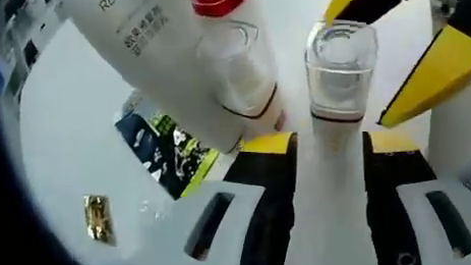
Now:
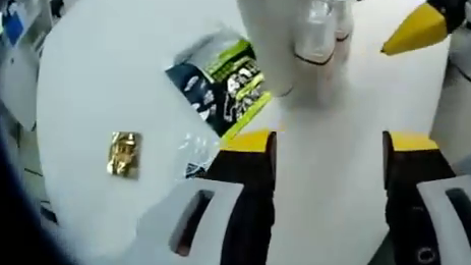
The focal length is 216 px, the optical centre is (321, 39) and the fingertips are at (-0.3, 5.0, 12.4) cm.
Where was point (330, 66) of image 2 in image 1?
[271, 116]
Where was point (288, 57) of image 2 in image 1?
[216, 110]
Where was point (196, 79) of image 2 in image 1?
[142, 133]
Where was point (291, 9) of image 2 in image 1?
[195, 52]
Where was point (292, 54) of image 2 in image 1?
[219, 106]
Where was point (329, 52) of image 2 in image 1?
[264, 100]
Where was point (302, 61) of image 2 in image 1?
[234, 115]
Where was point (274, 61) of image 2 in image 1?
[196, 122]
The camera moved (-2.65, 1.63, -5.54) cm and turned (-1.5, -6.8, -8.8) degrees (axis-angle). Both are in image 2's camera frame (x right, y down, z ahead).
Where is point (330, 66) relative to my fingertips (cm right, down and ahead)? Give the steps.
In image 1: (271, 116)
Lens distortion: small
With the camera's turn undone = (271, 116) rotated by (1.5, 6.8, 8.8) degrees = (287, 102)
Parallax in x = 287 - 330 = -43 px
Pixels from centre = 287 - 321 = -34 px
Depth = (focal length × move right - pixels from centre × move ahead) / parallax = (216 × (-2.65) - (-34) × (-5.54)) / (-43) = (-572.4 - 188.36) / (-43) = -760.76 / (-43) = 17.7 cm
Right of the camera = (x - centre x) × depth / focal length = (330 - 321) × 17.7 / 216 = 0.7 cm
Down from the camera = (y - centre y) × depth / focal length = (66 - 39) × 17.7 / 216 = 2.2 cm
From the fingertips = (right, down, depth) - fingertips = (0.7, 2.2, 17.7) - (-0.3, 5.0, 12.4) = (1.0, -2.8, 5.3) cm
Is that point where the fingertips would close? no
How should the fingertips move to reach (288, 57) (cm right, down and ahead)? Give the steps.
In image 1: (216, 110)
Lens distortion: too large to triangulate
Estimated depth ≈ 16.5 cm
Right of the camera = (x - centre x) × depth / focal length = (288 - 321) × 16.5 / 216 = -2.5 cm
Down from the camera = (y - centre y) × depth / focal length = (57 - 39) × 16.5 / 216 = 1.4 cm
From the fingertips = (right, down, depth) - fingertips = (-2.5, 1.4, 16.5) - (-0.3, 5.0, 12.4) = (-2.2, -3.6, 4.1) cm
Is that point where the fingertips would close? no
